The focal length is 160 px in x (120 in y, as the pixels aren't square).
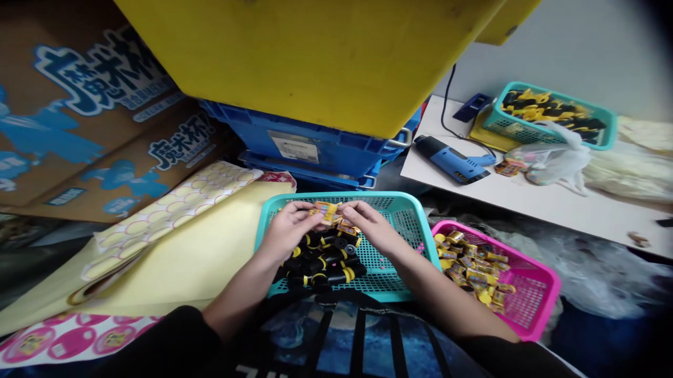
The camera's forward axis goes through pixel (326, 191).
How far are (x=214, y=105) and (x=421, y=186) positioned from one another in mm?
816

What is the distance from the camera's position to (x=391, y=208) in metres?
0.438

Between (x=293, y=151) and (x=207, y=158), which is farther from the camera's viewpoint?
(x=207, y=158)

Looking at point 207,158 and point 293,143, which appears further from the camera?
point 207,158

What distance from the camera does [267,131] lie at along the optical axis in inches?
14.04

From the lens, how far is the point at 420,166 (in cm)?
52.4

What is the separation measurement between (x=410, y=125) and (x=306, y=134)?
0.640ft

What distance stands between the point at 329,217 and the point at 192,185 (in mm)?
451

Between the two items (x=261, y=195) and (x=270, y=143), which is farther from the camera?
(x=261, y=195)

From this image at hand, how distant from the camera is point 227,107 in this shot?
0.288 meters

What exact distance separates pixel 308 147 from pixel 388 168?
538 millimetres

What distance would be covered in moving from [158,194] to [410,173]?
0.727 m

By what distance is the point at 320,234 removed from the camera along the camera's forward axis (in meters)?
0.383

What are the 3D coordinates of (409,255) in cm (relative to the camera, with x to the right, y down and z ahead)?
(11.4, 11.7, 22.7)

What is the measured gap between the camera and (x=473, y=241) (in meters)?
0.564

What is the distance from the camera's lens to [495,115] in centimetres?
54.3

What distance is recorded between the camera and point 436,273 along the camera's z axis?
22.5cm

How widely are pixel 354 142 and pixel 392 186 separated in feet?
1.923

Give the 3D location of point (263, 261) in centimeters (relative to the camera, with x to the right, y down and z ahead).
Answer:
(-8.4, 12.5, 21.9)

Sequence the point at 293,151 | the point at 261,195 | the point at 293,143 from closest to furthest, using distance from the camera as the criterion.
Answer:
the point at 293,143 < the point at 293,151 < the point at 261,195

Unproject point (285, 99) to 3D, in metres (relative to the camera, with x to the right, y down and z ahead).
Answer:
(-0.056, -0.165, 0.225)

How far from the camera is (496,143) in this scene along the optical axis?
59.3cm

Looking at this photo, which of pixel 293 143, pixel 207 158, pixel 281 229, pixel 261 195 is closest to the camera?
pixel 281 229
